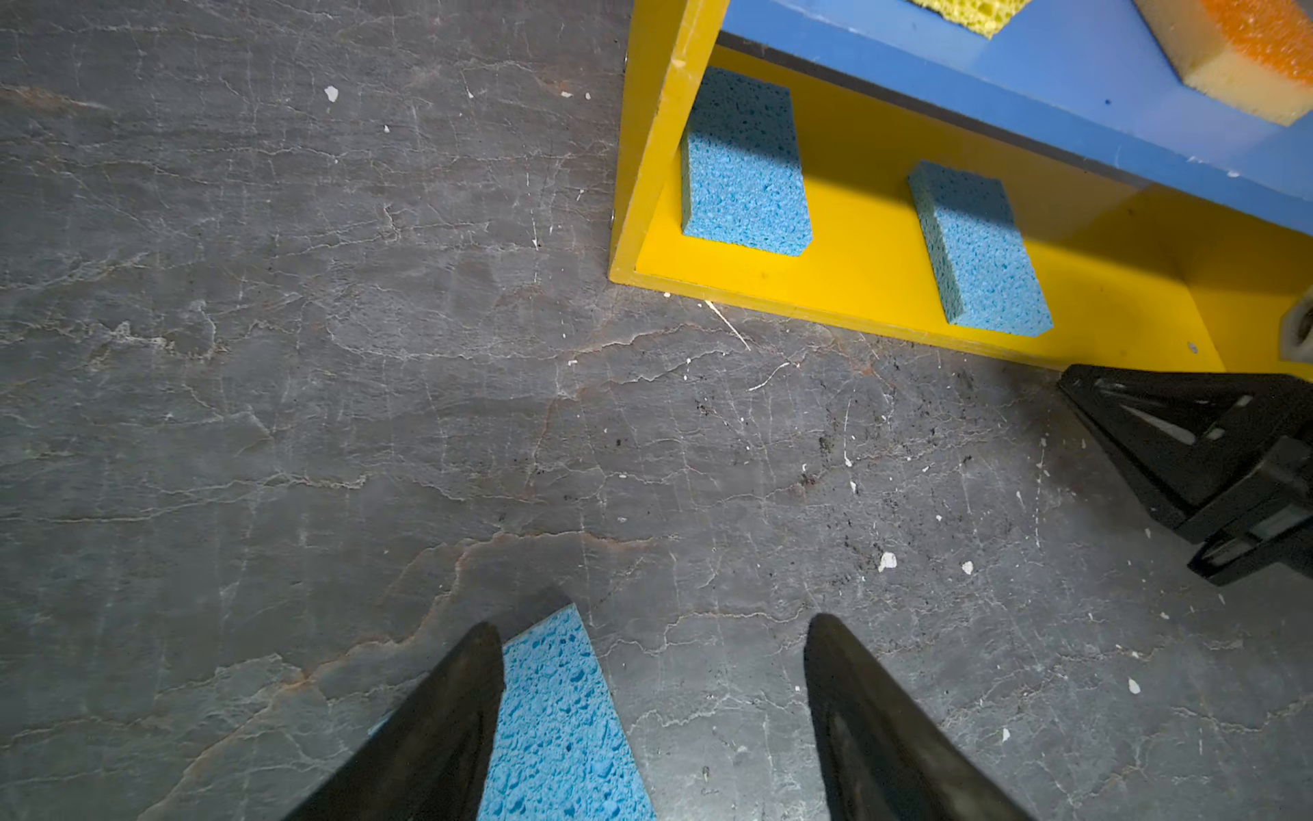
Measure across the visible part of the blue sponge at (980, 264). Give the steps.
Real span: about 12.0 cm
Endpoints: (946, 167), (1004, 331)
Span in pixels = sqrt((1004 - 946)^2 + (331 - 167)^2) = 174 px
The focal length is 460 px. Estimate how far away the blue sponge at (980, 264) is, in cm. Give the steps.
Distance = focal length * real span / span in pixels = 460 * 12.0 / 174 = 31.7 cm
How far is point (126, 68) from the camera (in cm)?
22.4
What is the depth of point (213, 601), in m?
0.164
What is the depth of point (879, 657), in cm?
22.1
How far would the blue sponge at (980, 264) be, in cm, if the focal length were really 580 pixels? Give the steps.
Distance = focal length * real span / span in pixels = 580 * 12.0 / 174 = 40.0 cm
